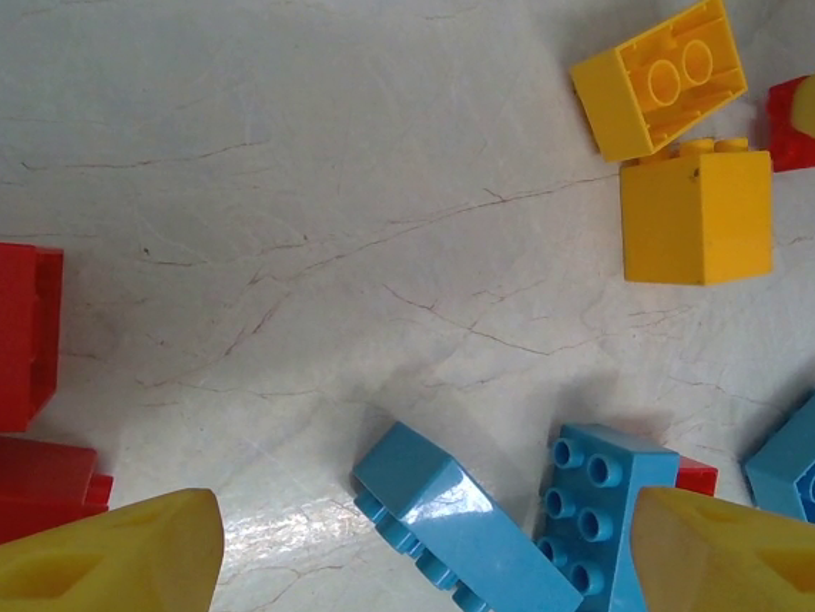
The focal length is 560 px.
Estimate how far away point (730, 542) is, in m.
0.069
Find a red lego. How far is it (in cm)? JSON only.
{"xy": [34, 487], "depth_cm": 10.3}
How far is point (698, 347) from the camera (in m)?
0.211
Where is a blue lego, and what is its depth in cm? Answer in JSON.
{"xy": [426, 505], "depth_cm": 12.9}
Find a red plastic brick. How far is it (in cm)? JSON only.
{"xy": [16, 277], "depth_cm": 9.1}
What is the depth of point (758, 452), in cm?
22.5
